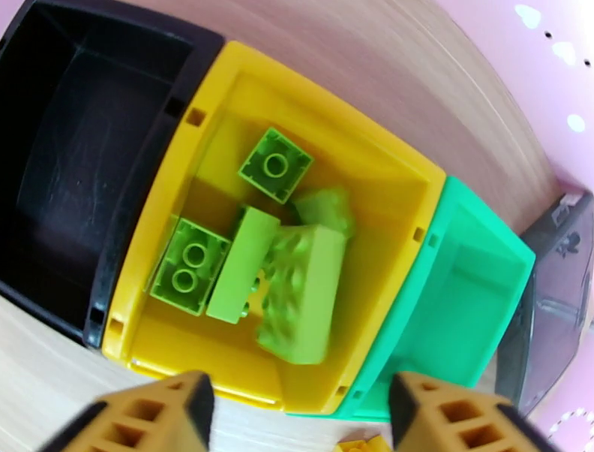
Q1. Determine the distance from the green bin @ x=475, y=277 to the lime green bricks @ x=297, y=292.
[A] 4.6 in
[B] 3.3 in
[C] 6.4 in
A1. C

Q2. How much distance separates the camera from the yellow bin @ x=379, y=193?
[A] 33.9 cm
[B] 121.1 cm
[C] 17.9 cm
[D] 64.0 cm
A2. C

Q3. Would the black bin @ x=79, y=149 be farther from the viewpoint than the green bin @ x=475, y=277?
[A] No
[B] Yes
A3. A

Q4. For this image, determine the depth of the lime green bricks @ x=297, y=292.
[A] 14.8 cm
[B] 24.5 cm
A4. A

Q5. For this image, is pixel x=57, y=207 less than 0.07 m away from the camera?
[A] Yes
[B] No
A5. B

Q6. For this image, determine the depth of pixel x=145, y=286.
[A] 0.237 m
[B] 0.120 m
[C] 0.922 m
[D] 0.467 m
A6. B

